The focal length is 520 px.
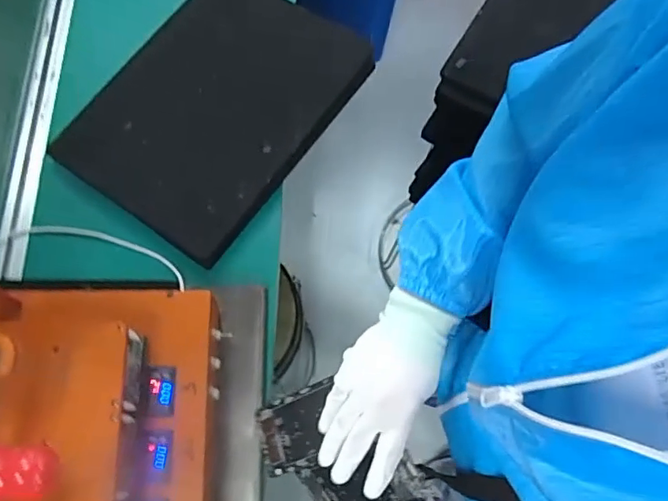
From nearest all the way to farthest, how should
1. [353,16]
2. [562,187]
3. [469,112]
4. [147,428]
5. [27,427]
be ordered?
[562,187], [27,427], [147,428], [469,112], [353,16]

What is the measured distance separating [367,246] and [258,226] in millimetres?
803

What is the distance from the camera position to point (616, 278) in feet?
0.815

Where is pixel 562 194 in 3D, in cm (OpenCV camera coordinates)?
(12.1, -2.9, 29.0)

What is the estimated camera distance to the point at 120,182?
2.033 feet

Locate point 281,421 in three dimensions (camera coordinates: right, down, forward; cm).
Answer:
(-5.4, 17.4, 51.3)

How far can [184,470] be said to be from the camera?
1.496ft

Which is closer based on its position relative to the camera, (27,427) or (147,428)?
(27,427)

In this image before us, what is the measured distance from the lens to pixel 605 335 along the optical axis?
0.776 ft

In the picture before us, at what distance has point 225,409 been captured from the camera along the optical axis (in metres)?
0.511

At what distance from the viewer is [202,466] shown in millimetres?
459

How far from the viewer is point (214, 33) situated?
0.677m

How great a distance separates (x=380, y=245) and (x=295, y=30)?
0.787m

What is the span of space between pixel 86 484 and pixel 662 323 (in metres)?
0.417

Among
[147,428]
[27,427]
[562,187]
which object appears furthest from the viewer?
[147,428]

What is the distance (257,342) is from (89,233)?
0.247 metres

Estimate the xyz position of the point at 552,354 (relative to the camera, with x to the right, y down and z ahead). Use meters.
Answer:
(0.107, 0.052, 0.258)

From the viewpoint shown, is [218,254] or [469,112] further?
[469,112]

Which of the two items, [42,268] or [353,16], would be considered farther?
[353,16]

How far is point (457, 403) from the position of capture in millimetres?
453

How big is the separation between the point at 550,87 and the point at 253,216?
0.361 meters

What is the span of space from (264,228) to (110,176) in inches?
7.54

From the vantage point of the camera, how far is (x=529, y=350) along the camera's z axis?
27.7 cm
